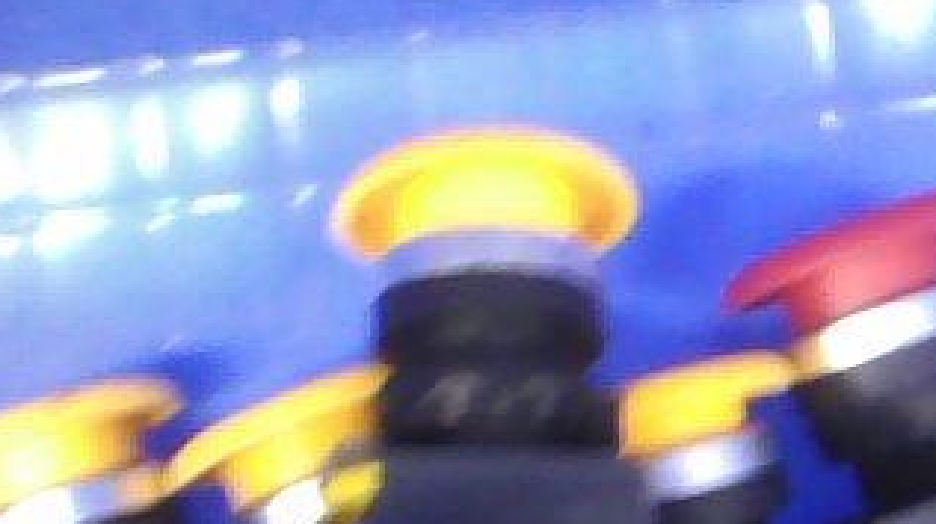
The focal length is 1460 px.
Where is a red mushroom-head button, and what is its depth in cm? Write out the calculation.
Pixel: (875, 256)
Endpoints: (850, 219), (881, 302)
Size in the image = √((881 - 850)² + (302 - 219)²) = 89 px
Real size ≈ 1.2 cm
Depth = focal length · real size / size in the image = 1460 · 1.2 / 89 = 19.7 cm
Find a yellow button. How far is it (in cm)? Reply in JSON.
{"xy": [685, 404], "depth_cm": 18.5}
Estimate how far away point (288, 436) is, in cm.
18.7
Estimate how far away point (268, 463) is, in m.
0.19
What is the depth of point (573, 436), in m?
0.17
